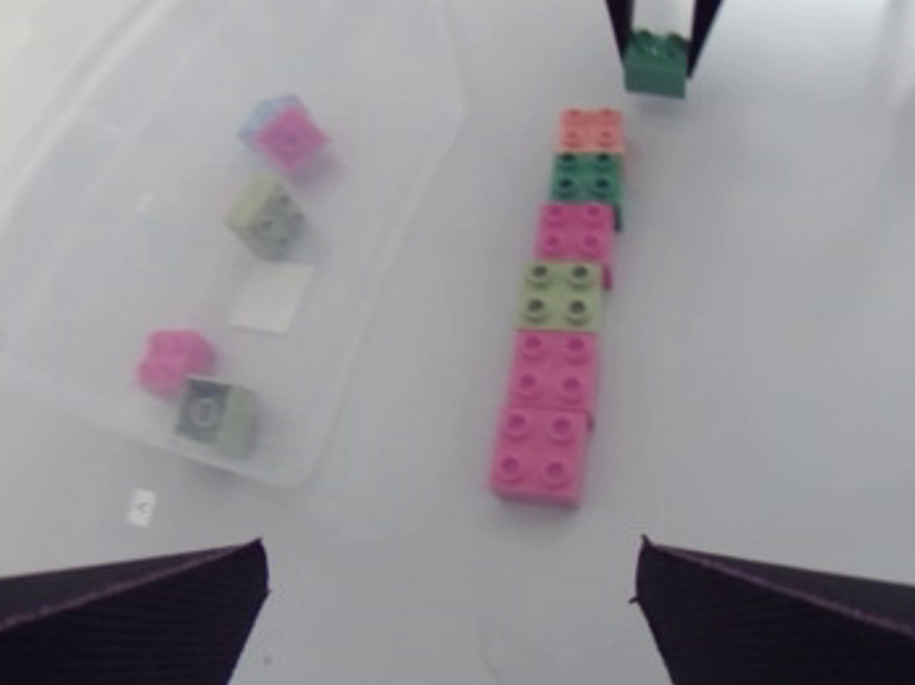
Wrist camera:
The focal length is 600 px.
Operator: Is the pink brick @ 536,472 too wide for fingers limited to a 7 centimeters opening?
Options: No | Yes
Robot: No
Operator: Assuming the green end brick @ 652,61 stays put, should the pink brick @ 536,472 be carried down or up in the picture to reach it?
Options: down | up
Robot: up
Operator: Determine whether the green end brick @ 652,61 must move left or right to become horizontally centred in the image.
Options: left | right
Robot: left
